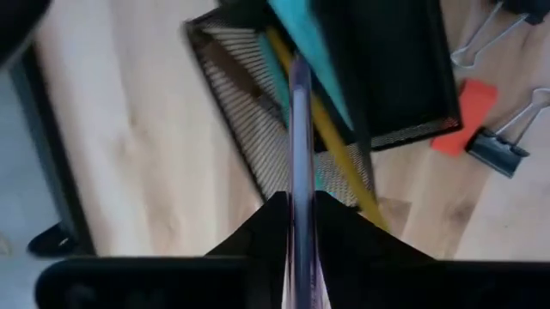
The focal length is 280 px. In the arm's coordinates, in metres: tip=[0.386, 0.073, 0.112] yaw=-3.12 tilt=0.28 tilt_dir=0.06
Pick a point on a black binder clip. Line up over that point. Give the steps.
Black binder clip: pixel (531, 15)
Where the gripper would land: (302, 205)
Offset right in the image ≈ 0.103 m
Offset up in the image ≈ 0.075 m
Image right, in the arm's axes = (cos(yaw), sin(yaw)) = (cos(-3.12), sin(-3.12)) = (-1.000, -0.022)
Image up, in the arm's axes = (-sin(yaw), cos(yaw)) = (0.022, -1.000)
Move = offset right × image right + offset up × image up = 0.103 × (-1.000, -0.022) + 0.075 × (0.022, -1.000) = (-0.101, -0.077) m
Target = tip + move = (0.386, 0.073) + (-0.101, -0.077) = (0.285, -0.004) m
Length of the move = √((-0.101)² + (-0.077)²) = 0.127 m
Lined up already (within 0.02 m)? 0.127 ≥ 0.02, so no
